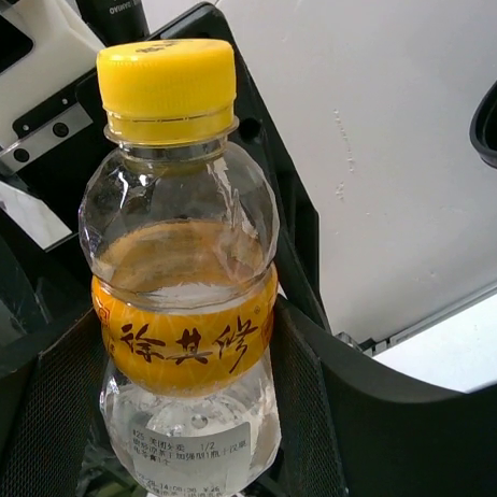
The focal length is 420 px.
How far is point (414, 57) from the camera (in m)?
0.534
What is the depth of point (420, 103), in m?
0.562
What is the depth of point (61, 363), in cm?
9.6
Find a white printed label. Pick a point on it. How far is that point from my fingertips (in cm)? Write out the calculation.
Where the fingertips would meet: at (188, 300), depth ~ 14.9 cm
White printed label: at (204, 467), depth ~ 12.0 cm
Forward = object depth - fingertip depth = 12.0 - 14.9 = -2.9 cm
Right of the fingertips ~ 0.6 cm
Down from the fingertips ~ 4.5 cm
Distance = sqrt(forward**2 + right**2 + down**2) = sqrt((-2.9)**2 + 0.6**2 + 4.5**2) = 5.4 cm
